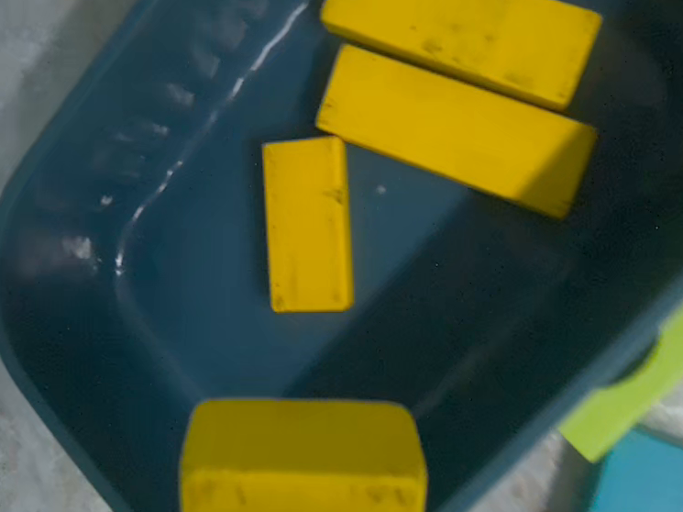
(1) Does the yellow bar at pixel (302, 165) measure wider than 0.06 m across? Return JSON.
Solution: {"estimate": false}
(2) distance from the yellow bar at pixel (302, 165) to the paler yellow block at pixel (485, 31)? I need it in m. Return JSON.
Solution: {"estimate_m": 0.075}
